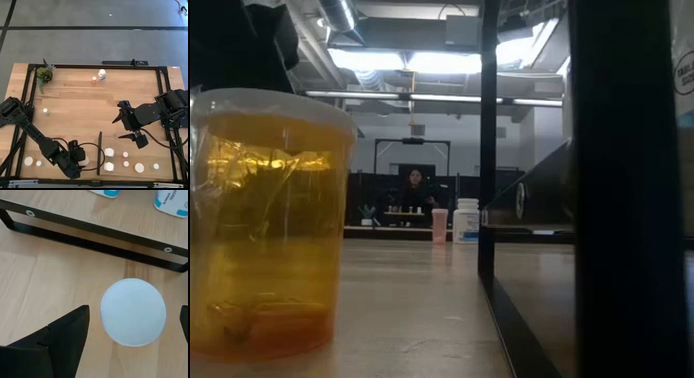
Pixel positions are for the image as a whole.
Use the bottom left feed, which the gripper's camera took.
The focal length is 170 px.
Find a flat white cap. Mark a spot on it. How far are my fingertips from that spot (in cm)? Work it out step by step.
Where the fingertips would meet: at (135, 315), depth ≈ 11.0 cm
Flat white cap: at (133, 319), depth ≈ 10.9 cm
Forward = object depth - fingertip depth = 10.9 - 11.0 = -0.1 cm
Right of the fingertips ≈ -0.1 cm
Down from the fingertips ≈ 0.3 cm
Straight-line distance = √(forward² + right² + down²) = √((-0.1)² + (-0.1)² + 0.3²) = 0.3 cm
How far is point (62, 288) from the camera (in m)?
0.174
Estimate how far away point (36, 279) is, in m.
0.172
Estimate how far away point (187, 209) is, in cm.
15.4
